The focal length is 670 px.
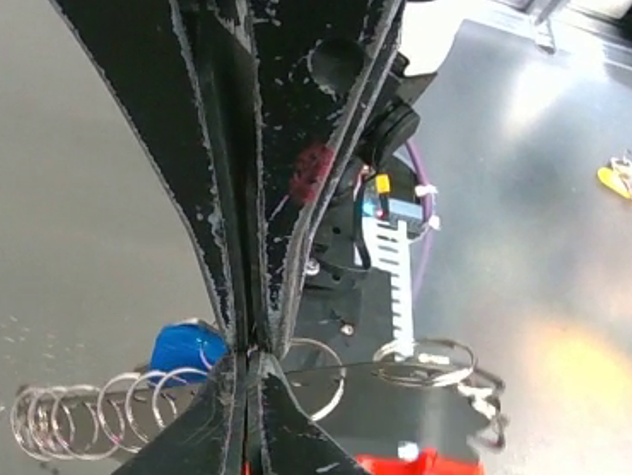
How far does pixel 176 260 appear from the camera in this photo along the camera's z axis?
45.5cm

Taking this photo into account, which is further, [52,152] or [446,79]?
[446,79]

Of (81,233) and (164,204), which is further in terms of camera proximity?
(164,204)

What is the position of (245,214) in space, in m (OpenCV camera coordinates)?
(-0.013, -0.004, 0.116)

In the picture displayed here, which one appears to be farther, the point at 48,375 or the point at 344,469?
the point at 48,375

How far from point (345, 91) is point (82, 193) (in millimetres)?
399

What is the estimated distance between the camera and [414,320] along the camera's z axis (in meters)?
0.501

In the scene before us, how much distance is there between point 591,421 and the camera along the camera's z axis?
1.674ft

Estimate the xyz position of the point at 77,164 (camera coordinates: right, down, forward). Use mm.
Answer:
(-170, -52, 465)

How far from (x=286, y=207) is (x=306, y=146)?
1.3cm

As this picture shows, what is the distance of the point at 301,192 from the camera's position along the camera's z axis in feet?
0.354

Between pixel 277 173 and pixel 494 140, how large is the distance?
56.3 centimetres

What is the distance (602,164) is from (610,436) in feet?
0.912

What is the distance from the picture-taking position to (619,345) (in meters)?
0.560

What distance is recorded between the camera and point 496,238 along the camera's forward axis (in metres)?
0.574

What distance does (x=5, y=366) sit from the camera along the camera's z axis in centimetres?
37.5

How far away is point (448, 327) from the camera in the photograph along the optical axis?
0.508 m

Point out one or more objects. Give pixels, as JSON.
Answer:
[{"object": "red-headed key", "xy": [419, 470]}, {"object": "blue-headed key", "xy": [183, 347]}, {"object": "keyring", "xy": [98, 417]}]
